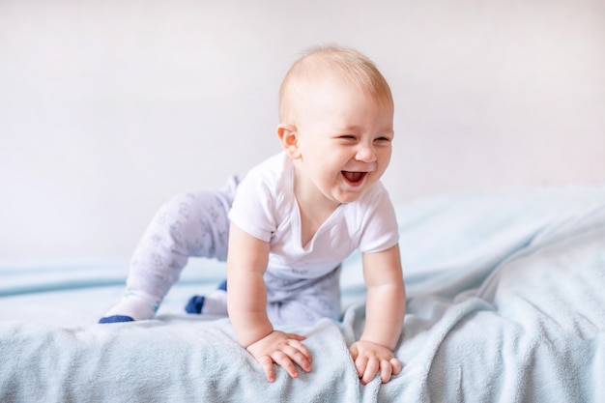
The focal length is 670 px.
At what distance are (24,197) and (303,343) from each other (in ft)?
3.72

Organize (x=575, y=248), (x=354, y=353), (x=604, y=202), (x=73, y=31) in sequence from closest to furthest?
1. (x=354, y=353)
2. (x=575, y=248)
3. (x=604, y=202)
4. (x=73, y=31)

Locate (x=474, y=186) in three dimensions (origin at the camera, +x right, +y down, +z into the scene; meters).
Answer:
(0.52, -0.05, 2.04)

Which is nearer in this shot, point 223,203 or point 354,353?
point 354,353

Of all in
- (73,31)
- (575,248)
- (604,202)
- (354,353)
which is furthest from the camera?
(73,31)

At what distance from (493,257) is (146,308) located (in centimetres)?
70

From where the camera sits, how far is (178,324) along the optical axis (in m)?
1.17

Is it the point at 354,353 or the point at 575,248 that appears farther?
the point at 575,248

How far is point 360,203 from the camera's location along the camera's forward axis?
3.59ft

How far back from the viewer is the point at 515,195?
5.77 ft

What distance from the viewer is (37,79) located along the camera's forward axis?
1.80 m

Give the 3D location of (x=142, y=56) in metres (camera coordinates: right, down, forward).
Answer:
(-0.45, -0.41, 1.87)

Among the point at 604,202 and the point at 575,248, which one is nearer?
the point at 575,248

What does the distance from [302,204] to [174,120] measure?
2.96 feet

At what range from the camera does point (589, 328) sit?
1046 mm

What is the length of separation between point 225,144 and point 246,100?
0.46ft

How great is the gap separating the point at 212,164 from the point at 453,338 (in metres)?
1.07

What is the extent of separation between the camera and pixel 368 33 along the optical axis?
77.2 inches

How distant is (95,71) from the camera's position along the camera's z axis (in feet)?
6.04

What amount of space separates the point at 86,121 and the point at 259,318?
1049mm

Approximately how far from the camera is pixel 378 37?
1967mm

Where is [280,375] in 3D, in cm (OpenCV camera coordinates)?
(-3, 24, 93)

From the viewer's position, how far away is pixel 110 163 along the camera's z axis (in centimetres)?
187
